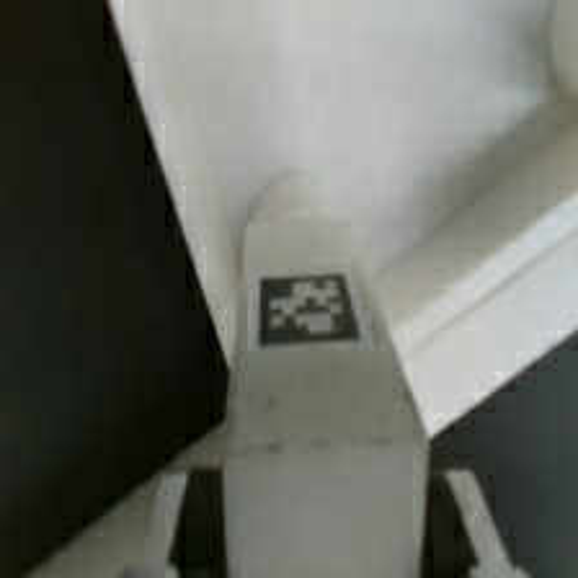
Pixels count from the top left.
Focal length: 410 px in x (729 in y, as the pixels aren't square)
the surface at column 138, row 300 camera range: 15.1 centimeters
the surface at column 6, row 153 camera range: 13.5 centimeters
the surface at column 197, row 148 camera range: 13.4 centimeters
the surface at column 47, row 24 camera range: 12.8 centimeters
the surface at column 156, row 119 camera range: 11.1 centimeters
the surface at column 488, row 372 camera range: 13.9 centimeters
